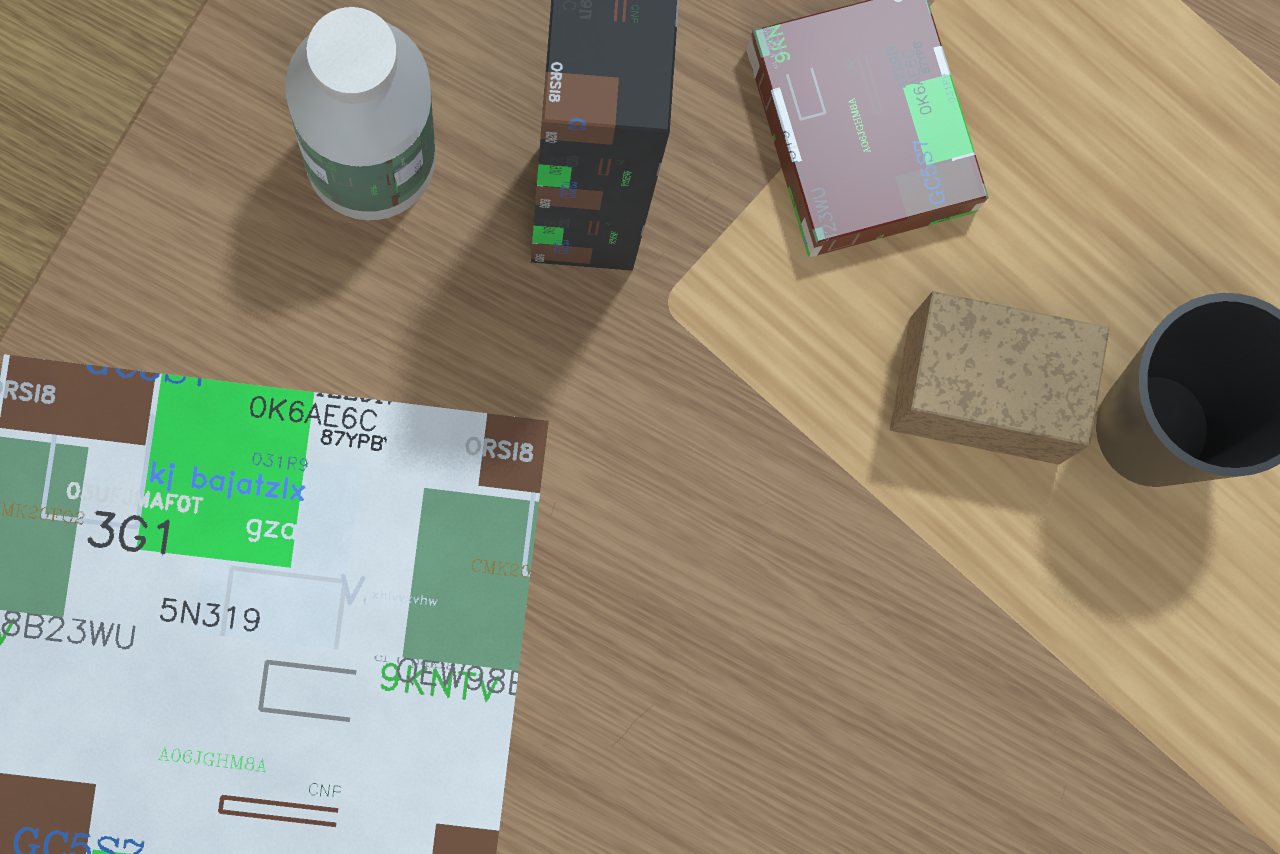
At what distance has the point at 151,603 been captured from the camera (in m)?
0.98

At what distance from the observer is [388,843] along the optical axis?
3.196ft

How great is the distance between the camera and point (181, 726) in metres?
0.98

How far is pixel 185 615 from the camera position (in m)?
0.98

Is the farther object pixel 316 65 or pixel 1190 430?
pixel 1190 430

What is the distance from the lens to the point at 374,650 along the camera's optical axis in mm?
985

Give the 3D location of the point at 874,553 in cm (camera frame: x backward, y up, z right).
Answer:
(-100.2, -4.9, 9.1)

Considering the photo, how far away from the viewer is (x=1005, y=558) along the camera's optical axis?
3.294ft

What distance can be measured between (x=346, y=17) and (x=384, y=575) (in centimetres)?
22.6

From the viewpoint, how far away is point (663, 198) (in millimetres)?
1018

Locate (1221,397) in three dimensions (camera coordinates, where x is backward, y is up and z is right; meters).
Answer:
(-0.993, 0.011, 0.223)

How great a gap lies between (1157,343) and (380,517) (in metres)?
0.30

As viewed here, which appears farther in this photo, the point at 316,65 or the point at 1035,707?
the point at 1035,707

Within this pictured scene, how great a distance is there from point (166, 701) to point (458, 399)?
6.26 inches

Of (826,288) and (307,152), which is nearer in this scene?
(307,152)

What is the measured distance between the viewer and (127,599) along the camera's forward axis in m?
0.98
